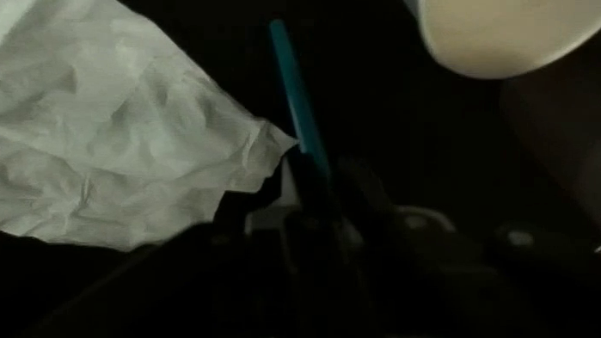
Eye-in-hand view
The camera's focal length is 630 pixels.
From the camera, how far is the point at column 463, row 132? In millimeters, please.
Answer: I'd estimate 423 millimeters.
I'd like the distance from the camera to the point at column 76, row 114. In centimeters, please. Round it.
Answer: 30 centimeters from the camera.
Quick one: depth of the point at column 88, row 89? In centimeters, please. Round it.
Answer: Its depth is about 30 centimeters.
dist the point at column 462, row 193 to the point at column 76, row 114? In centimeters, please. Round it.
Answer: Estimated: 28 centimeters.
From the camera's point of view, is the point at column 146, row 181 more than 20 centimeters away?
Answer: Yes
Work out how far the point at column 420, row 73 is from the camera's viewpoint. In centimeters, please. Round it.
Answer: Around 38 centimeters.
